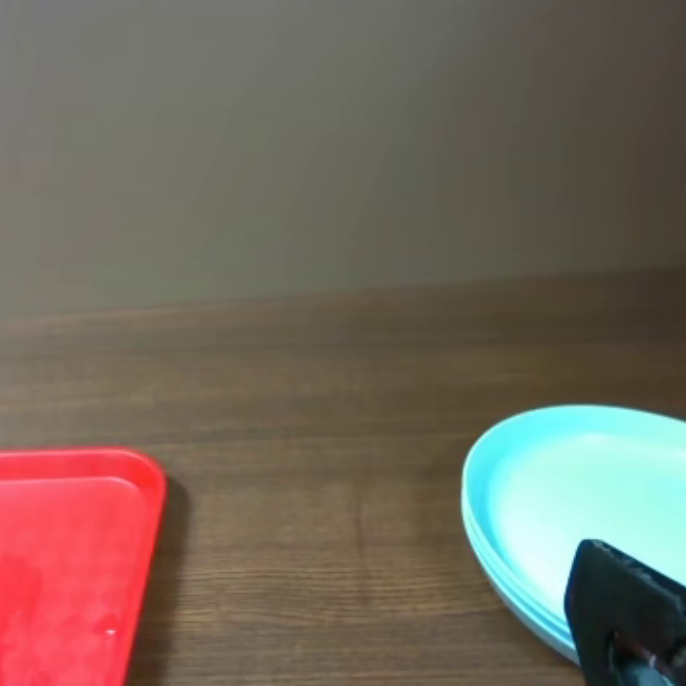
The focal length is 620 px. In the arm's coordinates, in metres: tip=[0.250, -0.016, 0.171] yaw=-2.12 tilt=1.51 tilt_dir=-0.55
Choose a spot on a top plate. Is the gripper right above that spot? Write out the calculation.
Top plate: pixel (625, 477)
Spot straight below the gripper: below the image
Error right in the image ≈ 0.194 m
Error up in the image ≈ 0.210 m
Image right, in the arm's axes = (cos(yaw), sin(yaw)) = (cos(-2.12), sin(-2.12)) = (-0.522, -0.853)
Image up, in the arm's axes = (-sin(yaw), cos(yaw)) = (0.853, -0.522)
Move = error right × image right + error up × image up = 0.194 × (-0.522, -0.853) + 0.210 × (0.853, -0.522) = (0.078, -0.275) m
Target = tip + move = (0.250, -0.016) + (0.078, -0.275) = (0.328, -0.291) m
Distance to move = √(0.078² + (-0.275)²) = 0.286 m
Lined up (within 0.02 m)? 0.286 ≥ 0.02, so no
